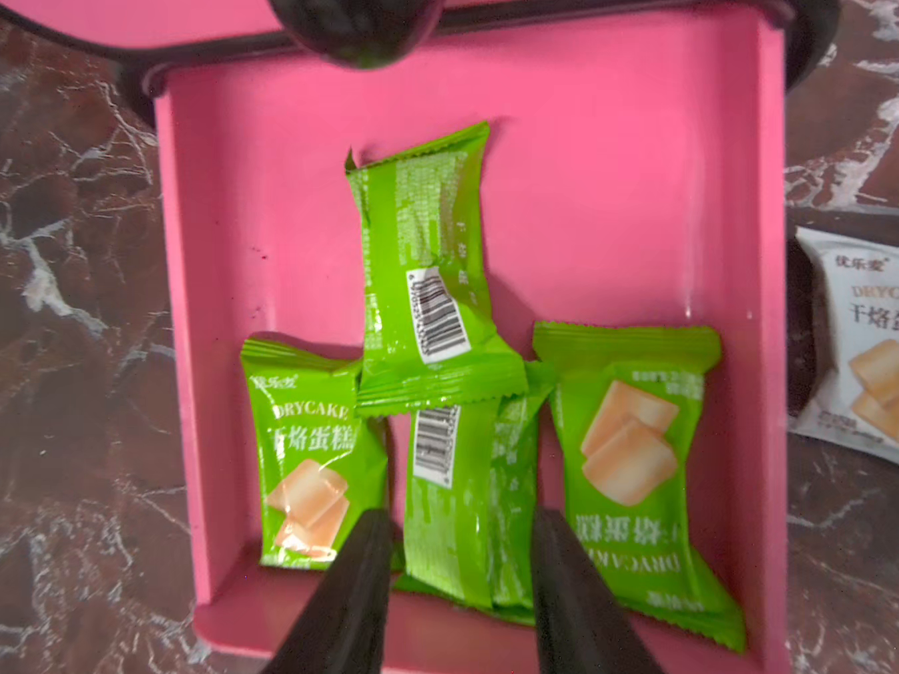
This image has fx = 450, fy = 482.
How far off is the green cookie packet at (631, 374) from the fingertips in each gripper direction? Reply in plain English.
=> Head 5.1 centimeters to the right, 0.3 centimeters up and 4.6 centimeters forward.
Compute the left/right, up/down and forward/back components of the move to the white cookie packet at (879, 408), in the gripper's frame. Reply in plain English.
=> The TCP reaches the white cookie packet at (879, 408) after a tool-frame translation of 14.6 centimeters to the right, 2.0 centimeters down and 5.9 centimeters forward.
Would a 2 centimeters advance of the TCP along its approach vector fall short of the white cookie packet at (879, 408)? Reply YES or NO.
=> YES.
